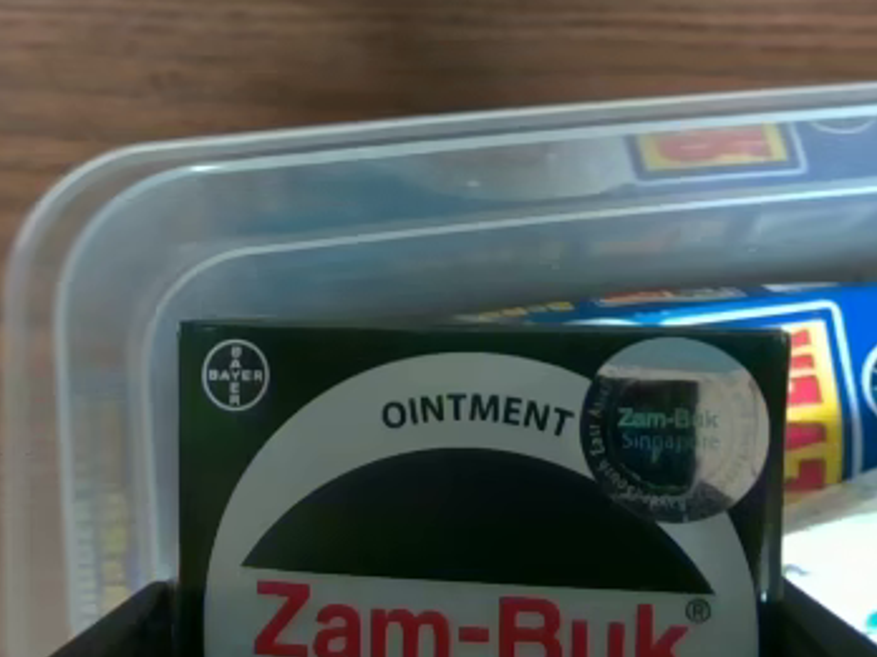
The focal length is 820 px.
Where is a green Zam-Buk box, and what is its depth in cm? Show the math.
Position in the image: (480, 497)
Opposite edges: (183, 553), (777, 558)
Apparent span = √((777 - 183)² + (558 - 553)²) = 594 px
Real span ≈ 5.8 cm
Distance from the camera = focal length × real span / apparent span = 820 × 5.8 / 594 = 8.0 cm
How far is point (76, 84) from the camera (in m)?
0.209
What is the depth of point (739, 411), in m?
0.079
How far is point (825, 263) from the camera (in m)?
0.208
